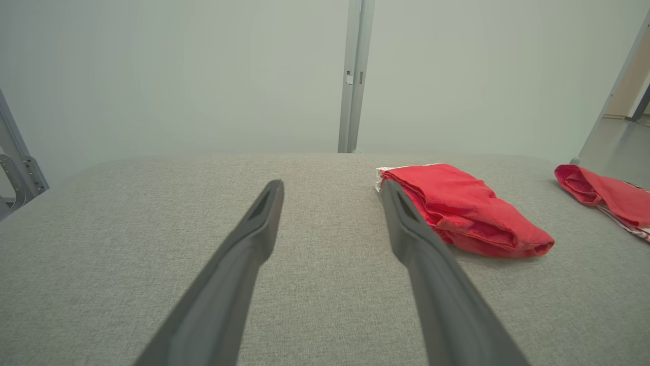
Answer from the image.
* **the surface at 84,122 distance to camera (cm):** 71.5
* **depth offset the surface at 451,86 relative to the surface at 129,194 (cm):** 45.5
* **depth reading for the surface at 360,341 (cm):** 20.0
* **closer one (the surface at 398,99, the surface at 574,351):** surface at 574,351
* **the surface at 69,81 camera range (cm):** 65.8
* **measured distance the surface at 451,86 to the surface at 398,99 (cm):** 17.7
